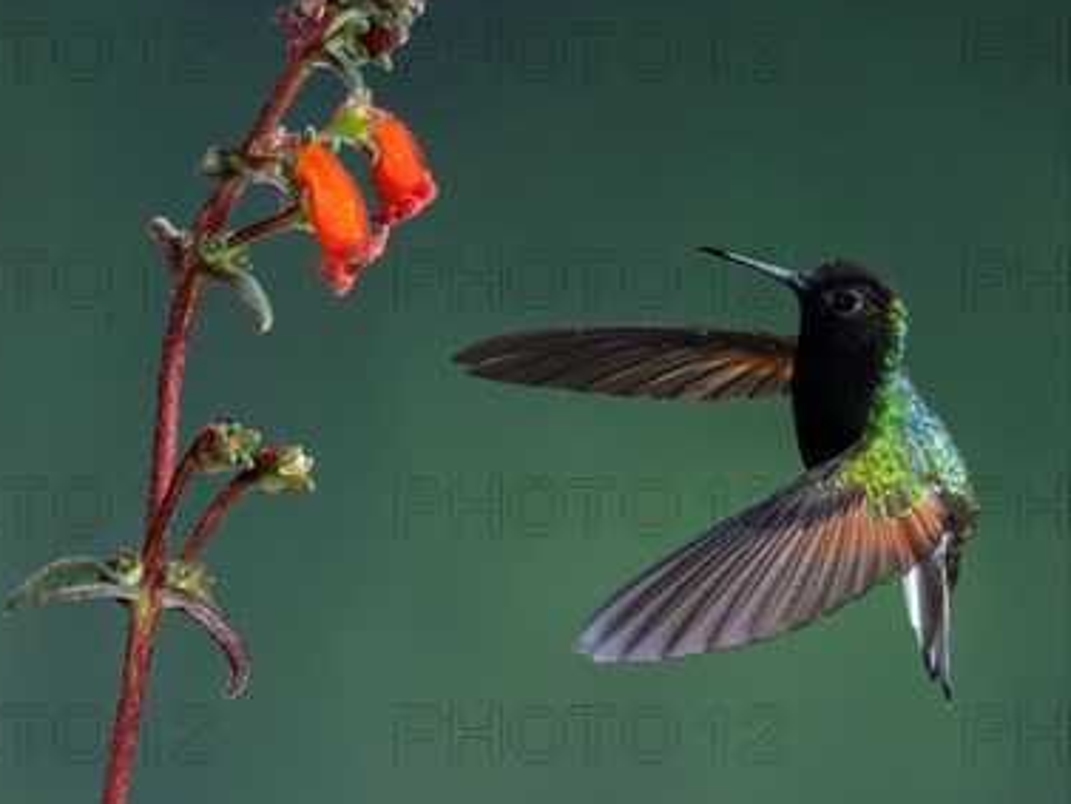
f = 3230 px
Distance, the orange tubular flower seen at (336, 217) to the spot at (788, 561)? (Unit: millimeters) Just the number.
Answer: 152
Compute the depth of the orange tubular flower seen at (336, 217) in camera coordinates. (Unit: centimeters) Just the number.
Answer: 54.5
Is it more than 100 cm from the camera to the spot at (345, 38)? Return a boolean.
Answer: False
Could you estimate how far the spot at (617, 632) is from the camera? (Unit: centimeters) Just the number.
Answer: 59.0
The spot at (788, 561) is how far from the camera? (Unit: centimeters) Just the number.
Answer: 65.5
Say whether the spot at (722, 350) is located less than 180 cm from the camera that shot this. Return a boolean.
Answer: True
